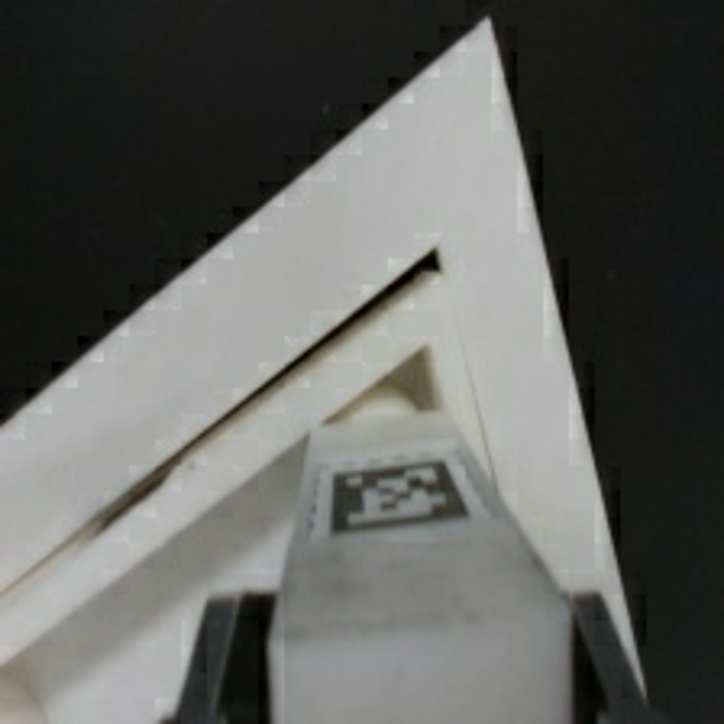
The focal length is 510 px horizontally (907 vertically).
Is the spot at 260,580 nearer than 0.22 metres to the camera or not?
yes
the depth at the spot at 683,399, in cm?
14.3 centimetres
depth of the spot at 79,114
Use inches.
5.7 inches
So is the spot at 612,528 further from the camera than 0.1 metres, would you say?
yes
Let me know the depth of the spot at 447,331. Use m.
0.115 metres
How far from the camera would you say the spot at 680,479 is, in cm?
14.5 centimetres
